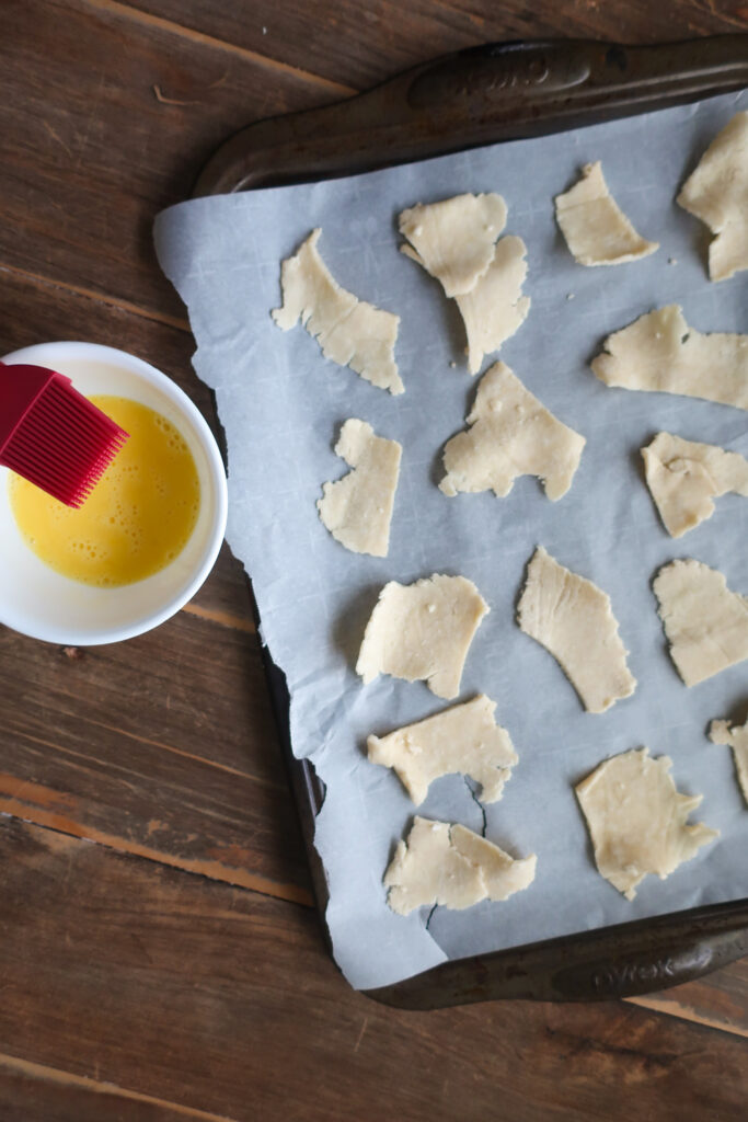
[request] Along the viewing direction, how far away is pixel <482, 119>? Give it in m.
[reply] 0.560 m
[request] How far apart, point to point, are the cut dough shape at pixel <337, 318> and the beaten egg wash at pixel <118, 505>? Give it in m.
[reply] 0.133 m
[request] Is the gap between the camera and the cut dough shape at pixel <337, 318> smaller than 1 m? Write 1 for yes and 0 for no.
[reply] 1
